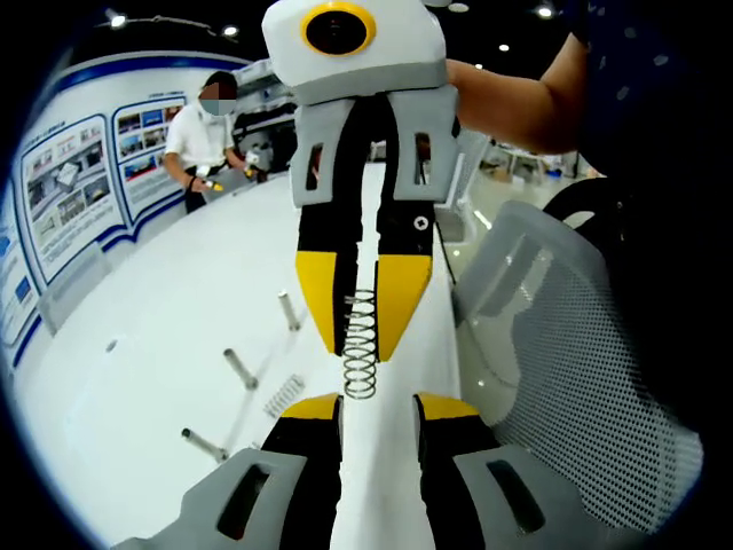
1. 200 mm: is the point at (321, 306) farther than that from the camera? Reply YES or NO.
NO.
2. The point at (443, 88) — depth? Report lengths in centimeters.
8.3 cm.
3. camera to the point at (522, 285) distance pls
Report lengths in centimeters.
22.7 cm.
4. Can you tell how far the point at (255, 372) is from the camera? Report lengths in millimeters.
242 mm.
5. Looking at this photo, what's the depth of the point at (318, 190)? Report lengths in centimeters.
10.3 cm.
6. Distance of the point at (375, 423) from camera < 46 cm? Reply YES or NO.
YES.
